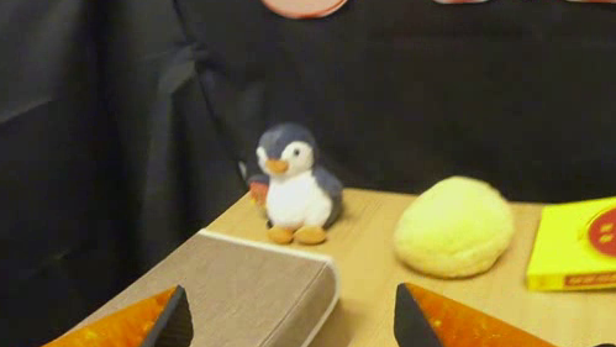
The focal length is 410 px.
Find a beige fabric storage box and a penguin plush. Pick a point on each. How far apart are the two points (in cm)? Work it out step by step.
Beige fabric storage box: pixel (241, 315), depth ≈ 33.9 cm
Penguin plush: pixel (295, 185), depth ≈ 68.1 cm
Gap across the image ≈ 10.0 cm
Depth gap = 68.1 - 33.9 = 34.2 cm
Total distance = √(gap across the image² + depth gap²) = √(10.0² + 34.2²) = 35.6 cm
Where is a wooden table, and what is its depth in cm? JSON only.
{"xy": [606, 329], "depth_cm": 34.1}
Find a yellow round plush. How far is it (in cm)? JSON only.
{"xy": [453, 229], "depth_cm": 50.2}
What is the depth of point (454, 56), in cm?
69.5
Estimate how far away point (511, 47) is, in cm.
62.2
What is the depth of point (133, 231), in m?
0.99
